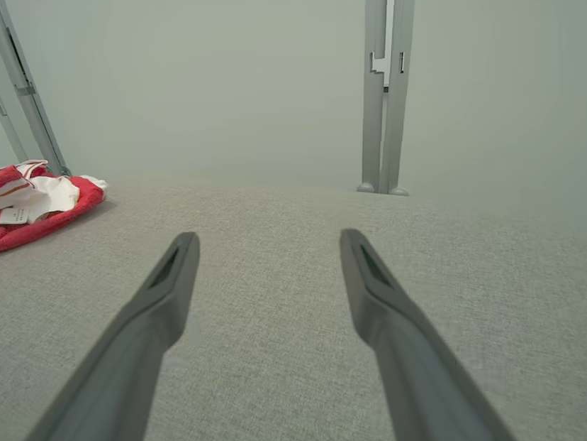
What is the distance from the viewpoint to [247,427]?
0.20 metres

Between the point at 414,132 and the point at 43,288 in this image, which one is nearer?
the point at 43,288

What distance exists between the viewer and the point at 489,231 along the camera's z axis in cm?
36.6

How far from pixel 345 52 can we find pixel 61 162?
1004 mm

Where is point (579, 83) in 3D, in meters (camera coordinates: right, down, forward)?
(0.448, -0.215, 0.576)

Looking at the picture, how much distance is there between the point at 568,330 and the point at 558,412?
68 millimetres

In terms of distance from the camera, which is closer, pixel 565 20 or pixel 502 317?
pixel 502 317

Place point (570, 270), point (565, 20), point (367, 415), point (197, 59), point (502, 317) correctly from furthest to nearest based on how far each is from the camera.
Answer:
1. point (197, 59)
2. point (565, 20)
3. point (570, 270)
4. point (502, 317)
5. point (367, 415)

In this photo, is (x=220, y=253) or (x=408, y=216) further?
(x=408, y=216)

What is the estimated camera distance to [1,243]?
37.9cm

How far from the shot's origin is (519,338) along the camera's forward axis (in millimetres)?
247

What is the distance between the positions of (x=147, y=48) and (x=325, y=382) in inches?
33.82

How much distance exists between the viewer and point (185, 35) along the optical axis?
0.76 metres

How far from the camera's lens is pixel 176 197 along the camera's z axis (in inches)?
19.03

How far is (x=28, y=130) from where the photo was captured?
0.99 m

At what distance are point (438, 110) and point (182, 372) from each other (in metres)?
0.62

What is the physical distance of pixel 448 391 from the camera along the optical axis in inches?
2.58

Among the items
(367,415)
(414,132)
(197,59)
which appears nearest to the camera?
(367,415)

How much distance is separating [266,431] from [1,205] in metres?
0.41

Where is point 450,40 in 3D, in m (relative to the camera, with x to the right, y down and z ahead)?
(0.263, -0.302, 0.603)

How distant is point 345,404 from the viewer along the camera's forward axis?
0.697 ft

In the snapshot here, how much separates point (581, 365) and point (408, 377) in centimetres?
22.9

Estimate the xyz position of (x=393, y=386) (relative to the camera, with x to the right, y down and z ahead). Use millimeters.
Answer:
(20, 33, 73)
